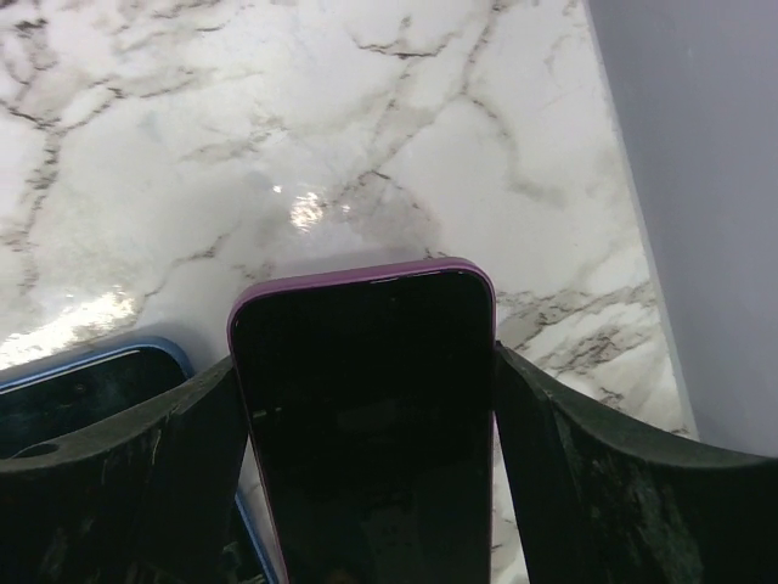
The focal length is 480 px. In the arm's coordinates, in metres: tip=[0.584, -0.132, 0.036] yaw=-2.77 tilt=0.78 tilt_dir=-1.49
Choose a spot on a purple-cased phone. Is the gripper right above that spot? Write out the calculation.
Purple-cased phone: pixel (365, 450)
Going straight down, the gripper lands at: (372, 357)
Gap right in the image ≈ -0.005 m
Gap up in the image ≈ -0.026 m
Image right, in the arm's axes = (cos(yaw), sin(yaw)) = (cos(-2.77), sin(-2.77)) = (-0.932, -0.363)
Image up, in the arm's axes = (-sin(yaw), cos(yaw)) = (0.363, -0.932)
Move = gap right × image right + gap up × image up = -0.005 × (-0.932, -0.363) + (-0.026) × (0.363, -0.932) = (-0.005, 0.026) m
Goal = tip + move = (0.584, -0.132) + (-0.005, 0.026) = (0.579, -0.106) m
Distance to move = √((-0.005)² + 0.026²) = 0.026 m
Lined up (within 0.02 m)? 0.026 ≥ 0.02, so no
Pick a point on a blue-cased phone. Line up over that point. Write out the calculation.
Blue-cased phone: pixel (85, 396)
Going straight down, the gripper lands at: (372, 357)
Gap right in the image ≈ -0.082 m
Gap up in the image ≈ -0.007 m
Image right, in the arm's axes = (cos(yaw), sin(yaw)) = (cos(-2.77), sin(-2.77)) = (-0.932, -0.363)
Image up, in the arm's axes = (-sin(yaw), cos(yaw)) = (0.363, -0.932)
Move = gap right × image right + gap up × image up = -0.082 × (-0.932, -0.363) + (-0.007) × (0.363, -0.932) = (0.074, 0.036) m
Goal = tip + move = (0.584, -0.132) + (0.074, 0.036) = (0.658, -0.096) m
Distance to move = √(0.074² + 0.036²) = 0.082 m
Already lined up (within 0.02 m)? 0.082 ≥ 0.02, so no
